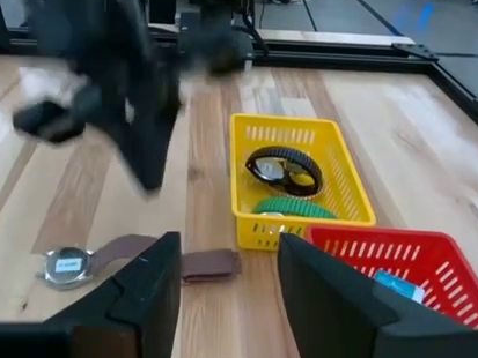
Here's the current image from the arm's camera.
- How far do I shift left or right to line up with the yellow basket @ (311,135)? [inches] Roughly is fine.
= right by 5
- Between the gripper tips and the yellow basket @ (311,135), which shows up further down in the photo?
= the gripper tips
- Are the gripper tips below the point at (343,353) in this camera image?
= no
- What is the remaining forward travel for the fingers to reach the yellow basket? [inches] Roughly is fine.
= 12
